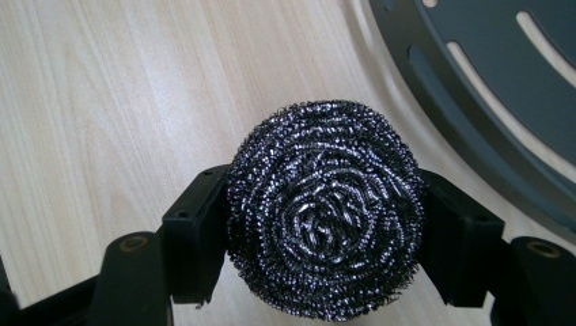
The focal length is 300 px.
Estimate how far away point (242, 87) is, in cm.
15.8
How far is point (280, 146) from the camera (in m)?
0.071
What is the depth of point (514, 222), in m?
0.149
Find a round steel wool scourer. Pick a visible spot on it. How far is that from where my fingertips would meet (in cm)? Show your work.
Where the fingertips would meet: pixel (310, 185), depth: about 11.2 cm
Round steel wool scourer: pixel (326, 186), depth: about 6.5 cm
Ahead = object depth - fingertip depth = 6.5 - 11.2 = -4.7 cm
Right of the fingertips: about 0.0 cm
Down from the fingertips: about -0.3 cm
Straight-line distance = sqrt(ahead^2 + right^2 + down^2) = sqrt((-4.7)^2 + 0.0^2 + (-0.3)^2) = 4.7 cm
